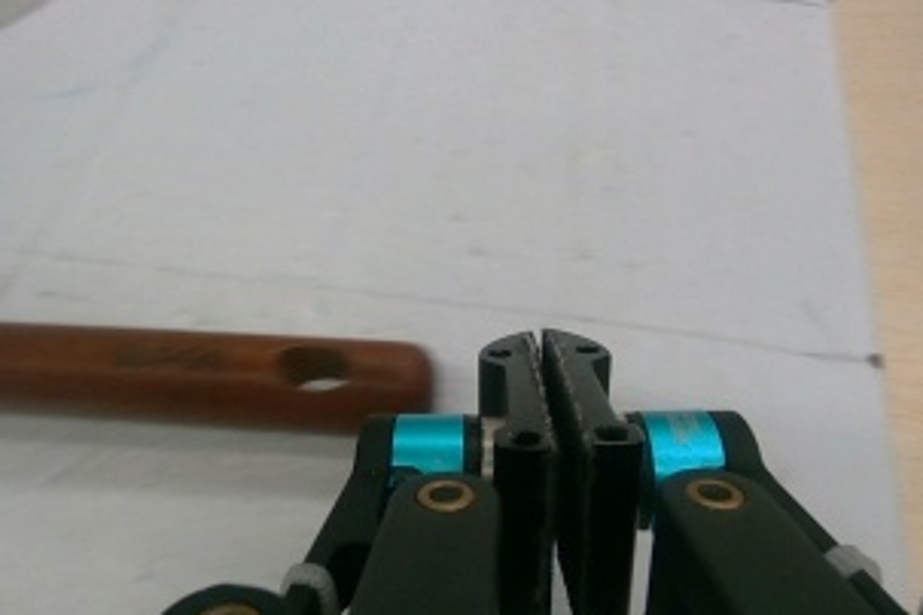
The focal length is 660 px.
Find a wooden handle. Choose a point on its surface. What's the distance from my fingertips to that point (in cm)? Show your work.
Where the fingertips would meet: pixel (521, 403), depth ~ 11.2 cm
Wooden handle: pixel (111, 372), depth ~ 12.6 cm
Forward = object depth - fingertip depth = 12.6 - 11.2 = 1.4 cm
Right of the fingertips ~ -7.7 cm
Down from the fingertips ~ -0.5 cm
Total distance = sqrt(forward**2 + right**2 + down**2) = sqrt(1.4**2 + (-7.7)**2 + (-0.5)**2) = 7.8 cm
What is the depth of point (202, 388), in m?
0.126
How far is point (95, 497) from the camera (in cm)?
13.0
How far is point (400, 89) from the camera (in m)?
0.184
